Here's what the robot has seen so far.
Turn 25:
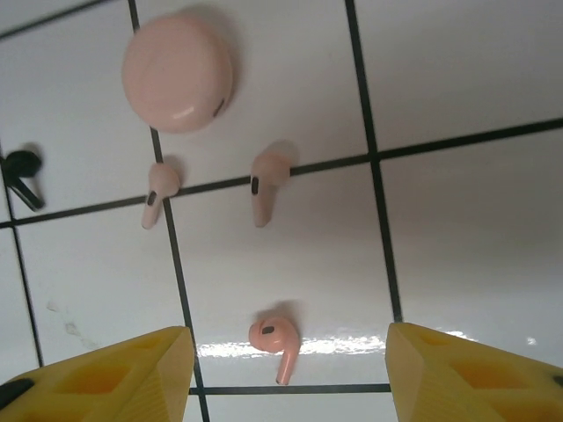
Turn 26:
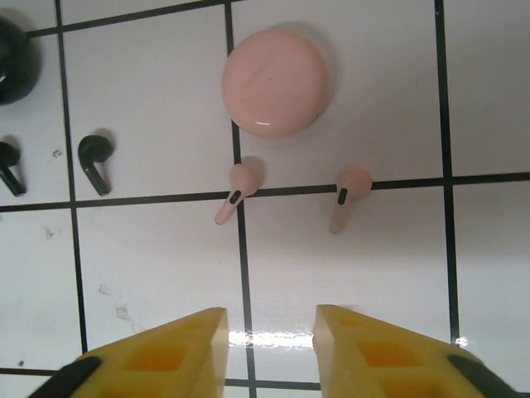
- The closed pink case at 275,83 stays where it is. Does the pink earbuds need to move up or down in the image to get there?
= up
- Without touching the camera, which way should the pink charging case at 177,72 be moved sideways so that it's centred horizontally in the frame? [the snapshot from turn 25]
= right
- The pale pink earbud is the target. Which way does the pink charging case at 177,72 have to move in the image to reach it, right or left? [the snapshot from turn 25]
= right
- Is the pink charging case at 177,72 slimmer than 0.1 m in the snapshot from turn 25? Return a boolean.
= True
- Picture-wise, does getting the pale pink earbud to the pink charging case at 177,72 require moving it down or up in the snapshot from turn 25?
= up
